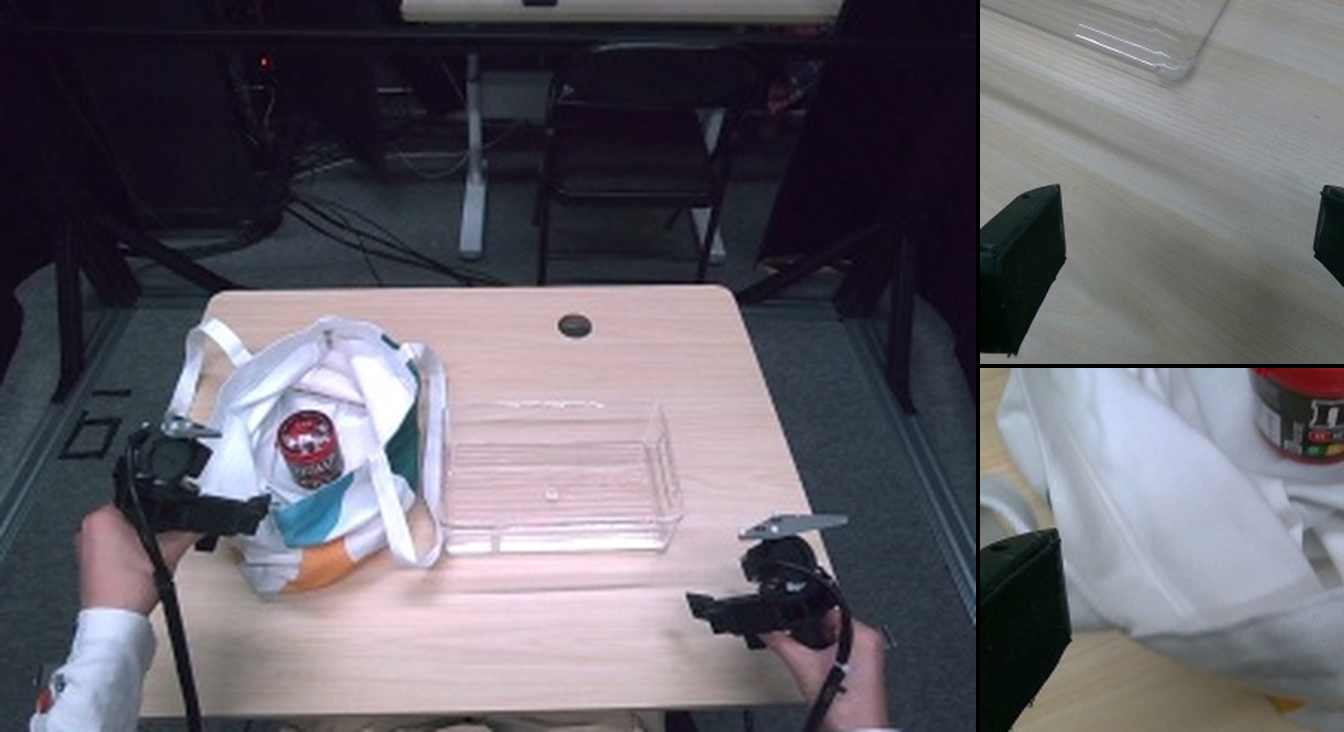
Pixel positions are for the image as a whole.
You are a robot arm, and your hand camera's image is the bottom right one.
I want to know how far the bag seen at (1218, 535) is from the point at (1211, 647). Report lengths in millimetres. around 47 mm
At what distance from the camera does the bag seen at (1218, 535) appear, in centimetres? around 16.0 cm
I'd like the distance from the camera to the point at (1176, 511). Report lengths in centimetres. around 16.6 cm
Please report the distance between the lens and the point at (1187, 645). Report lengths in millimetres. around 127 mm
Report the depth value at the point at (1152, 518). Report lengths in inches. around 6.6 in
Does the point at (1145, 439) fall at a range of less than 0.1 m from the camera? no
